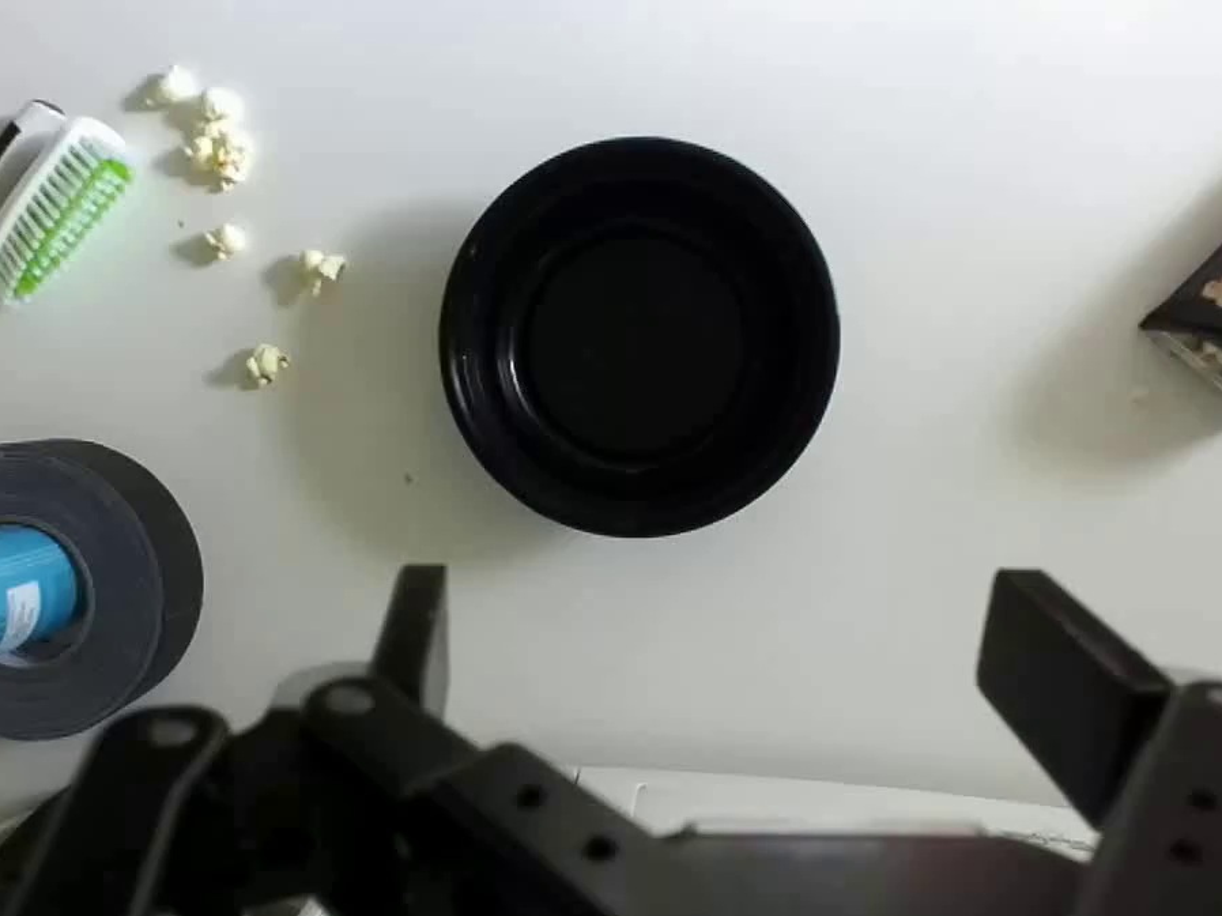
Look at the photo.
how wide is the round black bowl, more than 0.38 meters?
no
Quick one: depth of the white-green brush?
0.492 meters
